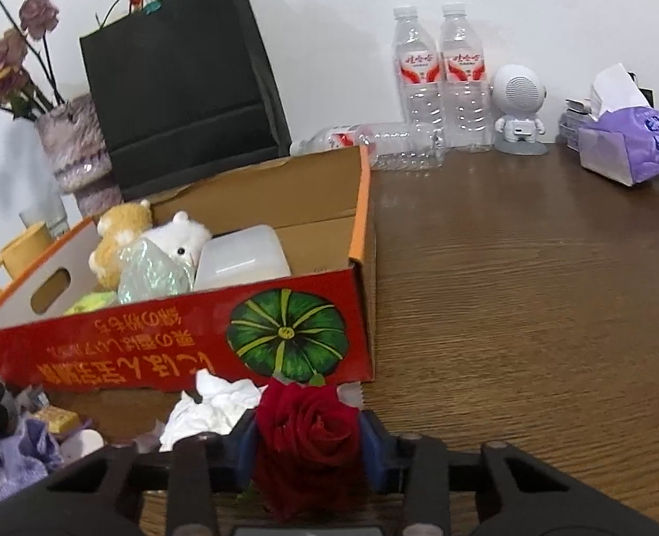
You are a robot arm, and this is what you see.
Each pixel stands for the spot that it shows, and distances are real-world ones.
Input: How far off is the spot at <616, 448> from the spot at <342, 503>?
Output: 5.0 inches
Input: From the camera's point of view, is the spot at <572, 197> more than 6 inches away?
Output: yep
Input: Figure out the depth difference between the spot at <51, 133> and the closer spot at <571, 185>
Output: 3.7 inches
Input: Find the depth of the spot at <317, 157>.
Output: 14.2 inches
Input: Determine the distance from the spot at <51, 133> to the spot at <513, 118>.
Output: 27.3 inches
